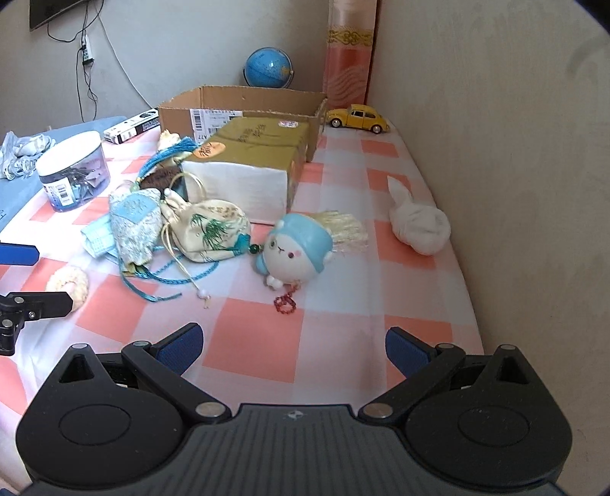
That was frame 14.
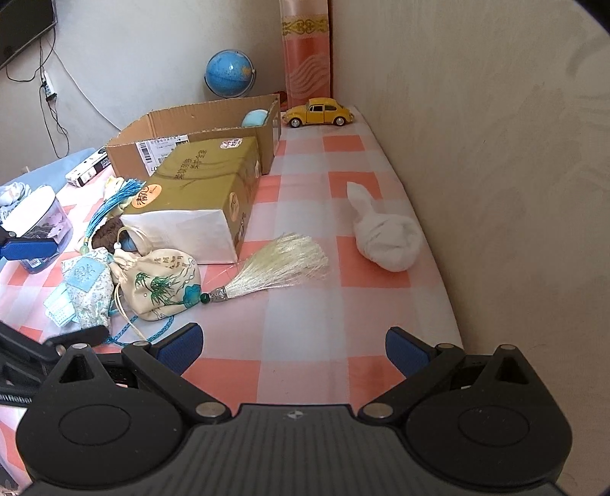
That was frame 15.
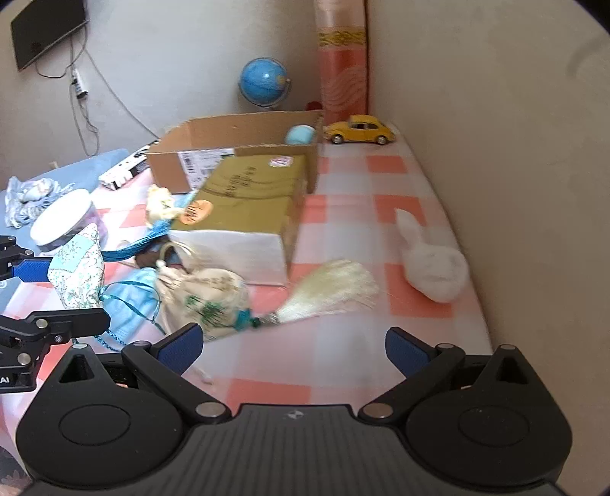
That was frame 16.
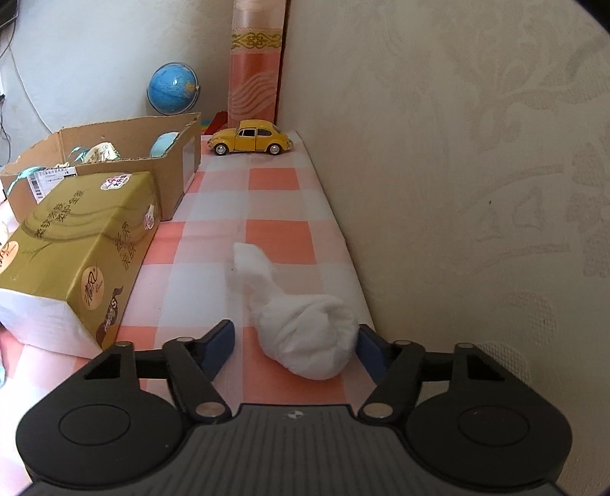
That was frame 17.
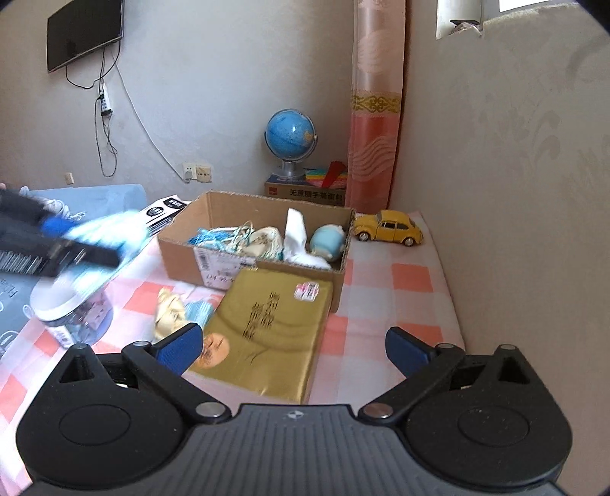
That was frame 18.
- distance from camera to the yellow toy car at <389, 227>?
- The yellow toy car at <389, 227> has a depth from the camera of 427mm.
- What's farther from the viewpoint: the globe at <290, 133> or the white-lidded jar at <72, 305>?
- Between the globe at <290, 133> and the white-lidded jar at <72, 305>, the object deeper in the scene is the globe.
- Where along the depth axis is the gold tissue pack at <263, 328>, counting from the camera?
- Looking through the camera, the gold tissue pack at <263, 328> is about 225mm away.
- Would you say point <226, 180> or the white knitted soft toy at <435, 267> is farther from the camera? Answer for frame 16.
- Of point <226, 180> and the white knitted soft toy at <435, 267>, the camera is farther from point <226, 180>.
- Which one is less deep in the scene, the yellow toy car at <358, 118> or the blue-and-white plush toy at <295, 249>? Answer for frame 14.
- Between the yellow toy car at <358, 118> and the blue-and-white plush toy at <295, 249>, the one closer to the camera is the blue-and-white plush toy.
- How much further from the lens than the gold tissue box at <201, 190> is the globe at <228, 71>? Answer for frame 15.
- The depth of the globe at <228, 71> minus the depth of the gold tissue box at <201, 190> comes out to 696mm.
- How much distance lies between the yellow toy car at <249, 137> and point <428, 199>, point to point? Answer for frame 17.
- Straight-line distance, the yellow toy car at <249, 137> to point <428, 199>: 295mm.
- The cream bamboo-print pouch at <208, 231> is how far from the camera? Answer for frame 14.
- The range from the camera to the cream bamboo-print pouch at <208, 231> is 210mm.
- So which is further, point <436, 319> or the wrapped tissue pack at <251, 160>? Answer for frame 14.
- Measured from the camera, the farther of point <436, 319> and the wrapped tissue pack at <251, 160> is the wrapped tissue pack at <251, 160>.
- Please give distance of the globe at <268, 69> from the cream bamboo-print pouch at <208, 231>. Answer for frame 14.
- The Euclidean distance from the globe at <268, 69> to the cream bamboo-print pouch at <208, 231> measures 1056mm.
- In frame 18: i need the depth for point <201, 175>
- The z-distance from the camera to point <201, 175> is 1387mm.
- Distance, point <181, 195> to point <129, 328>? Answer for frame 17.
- Straight-line distance, point <181, 195> to point <129, 328>: 155mm.
